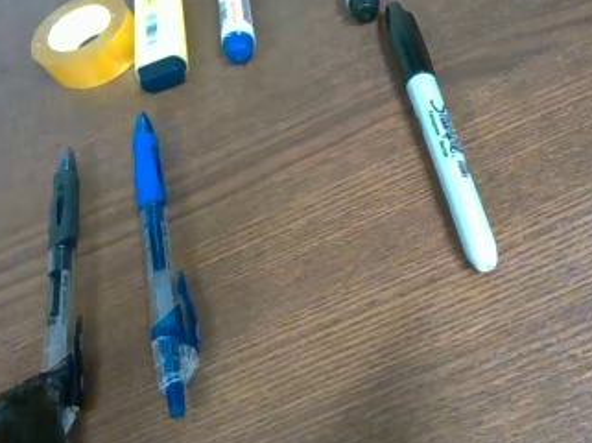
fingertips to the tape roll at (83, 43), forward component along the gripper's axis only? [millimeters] About 241mm
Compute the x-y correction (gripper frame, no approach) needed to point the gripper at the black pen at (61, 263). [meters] Left by 0.12m; down by 0.06m
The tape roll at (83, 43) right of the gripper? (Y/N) N
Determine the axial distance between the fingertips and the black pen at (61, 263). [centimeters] About 14cm
